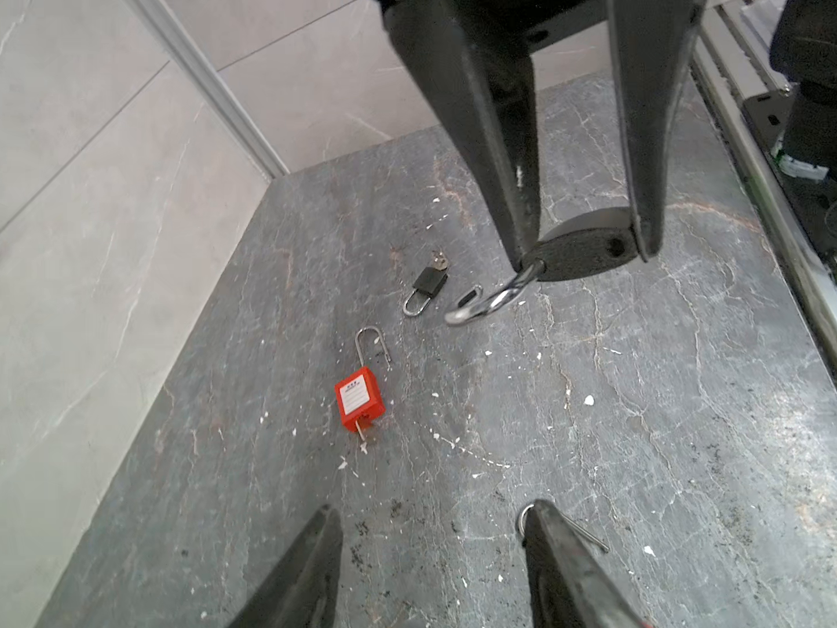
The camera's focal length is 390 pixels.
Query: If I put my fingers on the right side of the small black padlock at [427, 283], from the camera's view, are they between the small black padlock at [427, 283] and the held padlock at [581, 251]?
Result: yes
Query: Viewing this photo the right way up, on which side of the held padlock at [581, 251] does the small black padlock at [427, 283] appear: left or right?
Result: left
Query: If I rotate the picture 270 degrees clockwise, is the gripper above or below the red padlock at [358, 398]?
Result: above
